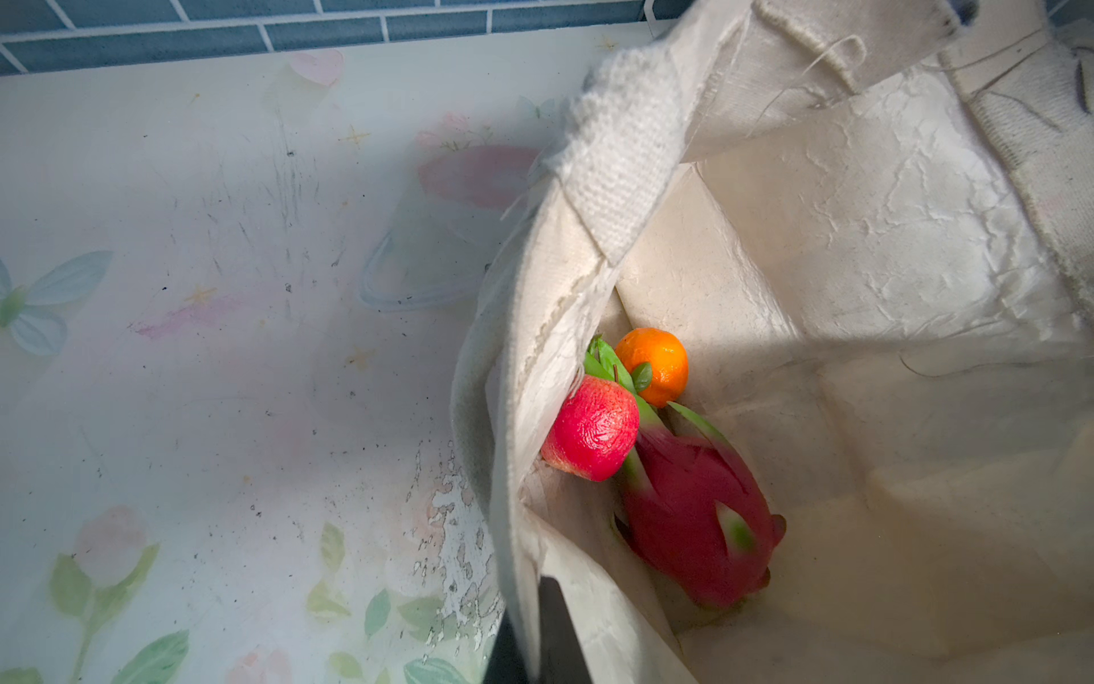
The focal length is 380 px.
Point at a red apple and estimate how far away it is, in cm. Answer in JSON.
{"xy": [594, 431], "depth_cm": 17.9}
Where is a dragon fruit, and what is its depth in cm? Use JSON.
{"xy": [701, 528], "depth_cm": 20.2}
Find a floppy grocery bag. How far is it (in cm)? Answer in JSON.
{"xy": [815, 193], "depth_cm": 20.4}
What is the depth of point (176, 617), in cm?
24.7
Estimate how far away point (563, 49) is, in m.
0.465
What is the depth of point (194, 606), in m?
0.250
